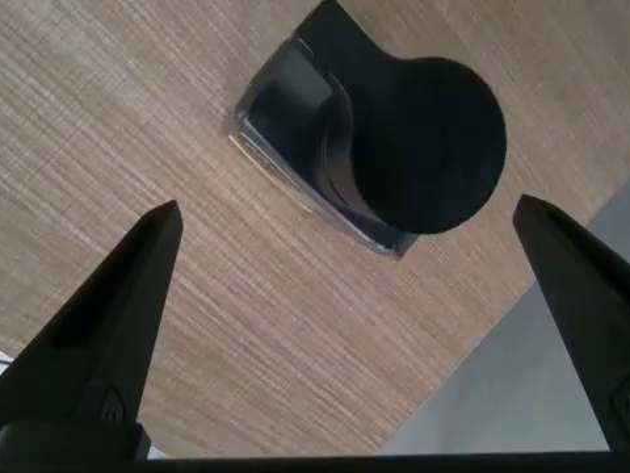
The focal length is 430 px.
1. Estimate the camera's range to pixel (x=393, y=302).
23.7cm
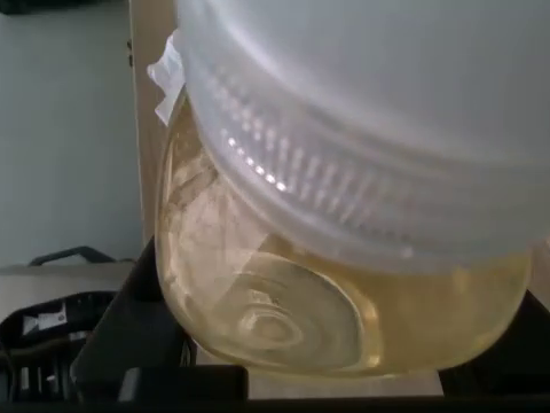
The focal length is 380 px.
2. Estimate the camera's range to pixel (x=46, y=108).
146.9cm
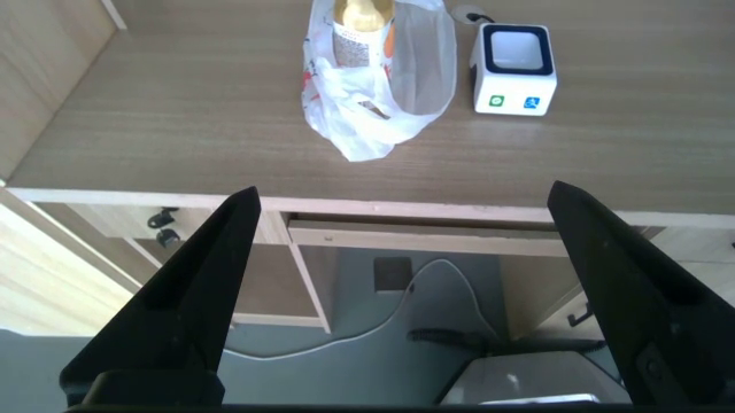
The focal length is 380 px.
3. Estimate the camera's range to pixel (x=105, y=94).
52.3cm
